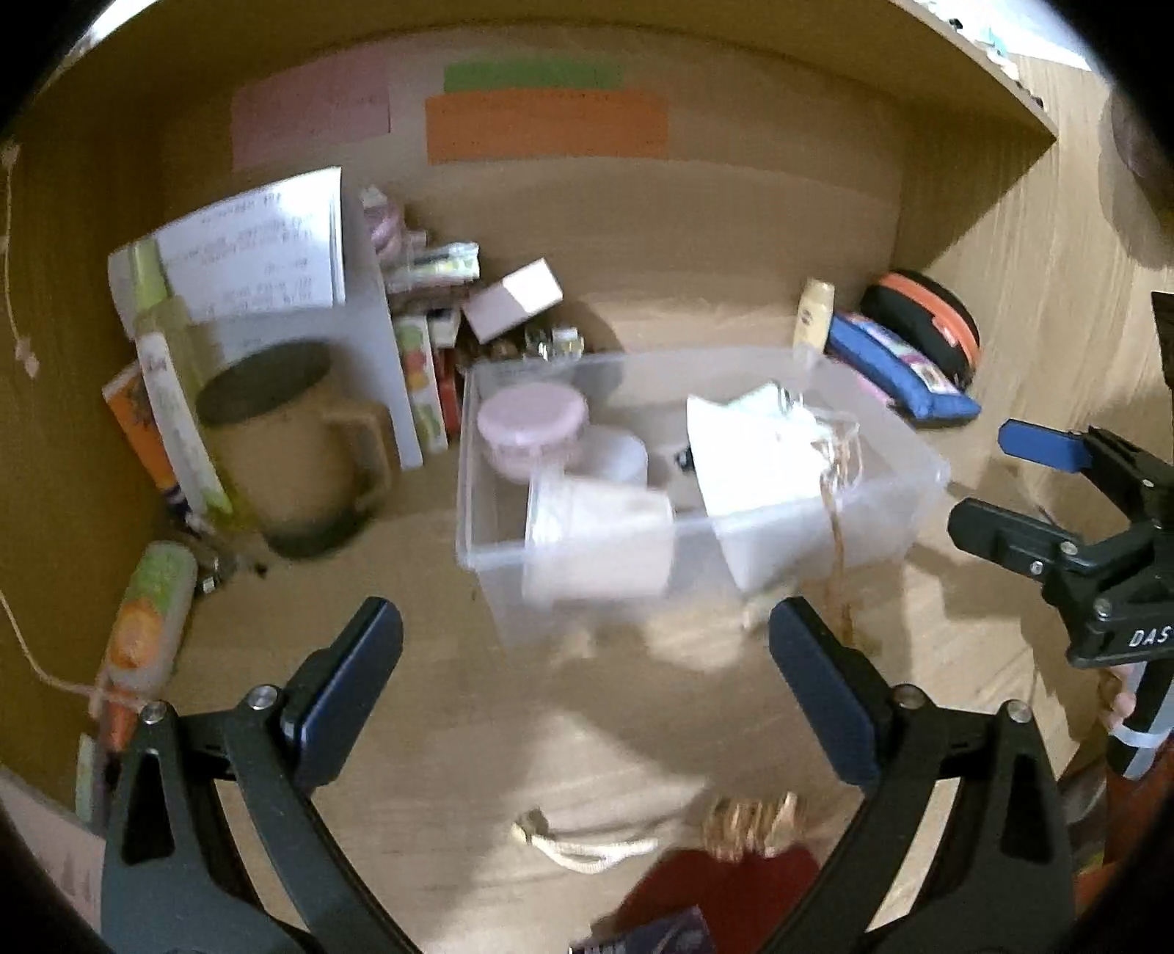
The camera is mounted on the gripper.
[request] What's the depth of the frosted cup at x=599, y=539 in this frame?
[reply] 16.6 centimeters
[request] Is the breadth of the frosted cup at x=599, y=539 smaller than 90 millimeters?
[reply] yes
